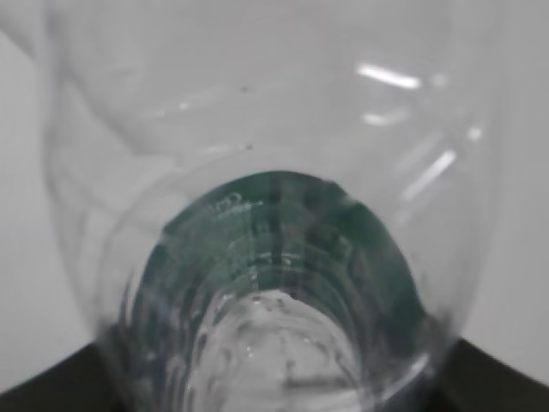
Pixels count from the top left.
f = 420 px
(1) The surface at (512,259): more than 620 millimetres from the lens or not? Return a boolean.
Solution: false
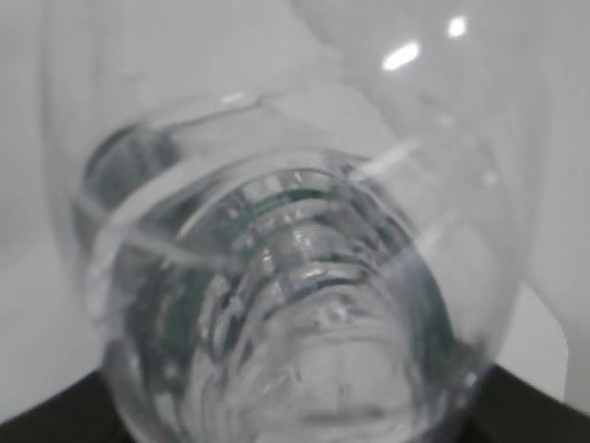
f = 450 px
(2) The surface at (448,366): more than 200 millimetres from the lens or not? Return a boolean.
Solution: false
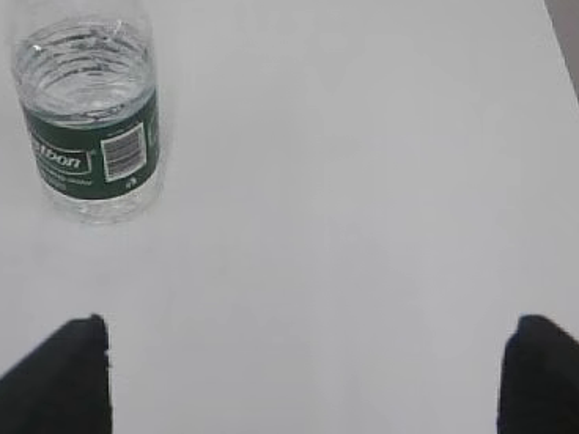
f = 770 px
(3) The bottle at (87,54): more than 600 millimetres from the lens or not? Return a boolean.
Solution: false
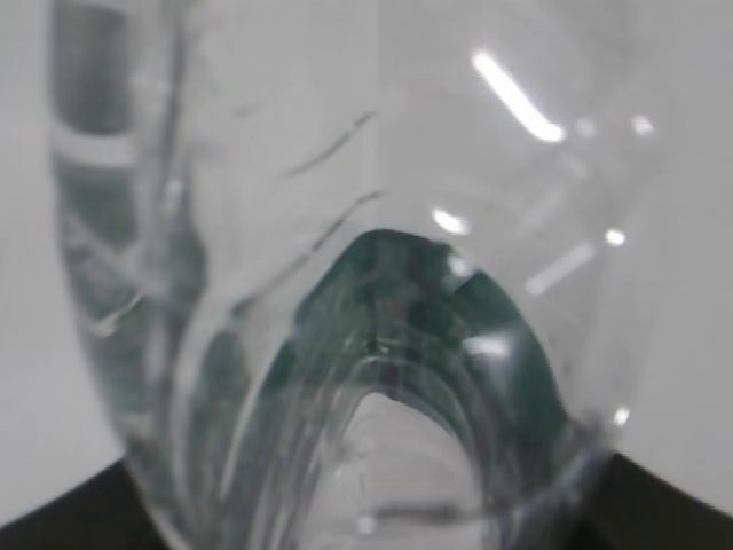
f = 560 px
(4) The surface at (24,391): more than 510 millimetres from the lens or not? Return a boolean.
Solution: false
